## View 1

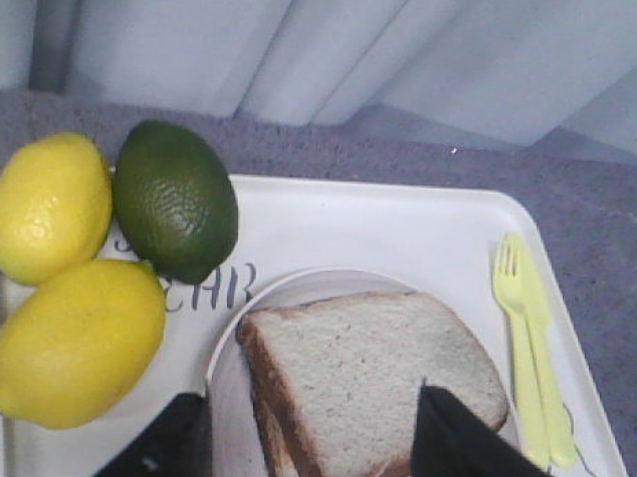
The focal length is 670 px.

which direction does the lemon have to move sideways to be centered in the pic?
right
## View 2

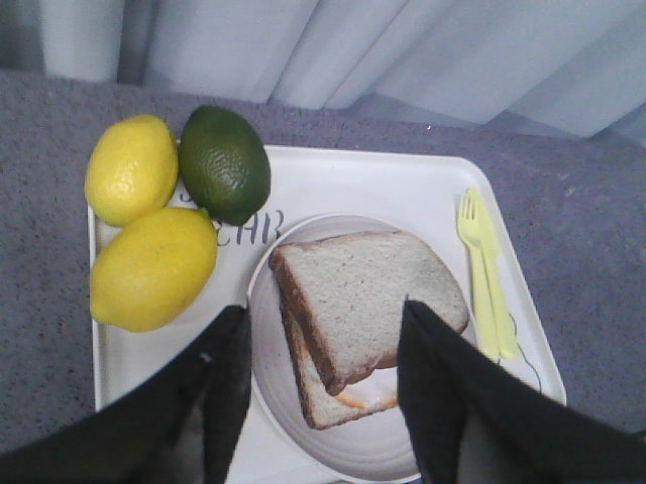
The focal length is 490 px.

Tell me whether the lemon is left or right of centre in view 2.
left
